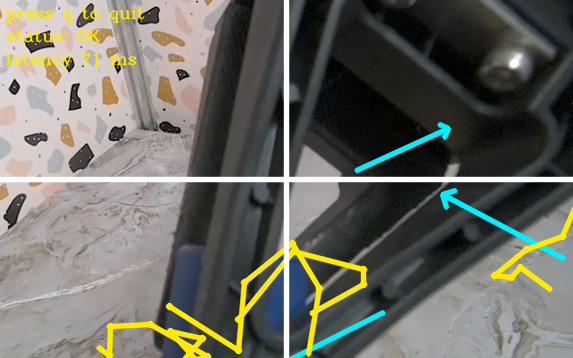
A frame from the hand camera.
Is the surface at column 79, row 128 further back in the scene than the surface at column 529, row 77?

Yes

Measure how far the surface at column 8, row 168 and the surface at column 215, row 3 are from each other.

39.6 cm

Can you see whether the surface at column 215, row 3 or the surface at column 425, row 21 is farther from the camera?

The surface at column 215, row 3

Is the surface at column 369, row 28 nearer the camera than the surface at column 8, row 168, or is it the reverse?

The surface at column 369, row 28

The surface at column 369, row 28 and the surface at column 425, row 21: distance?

0.9 cm

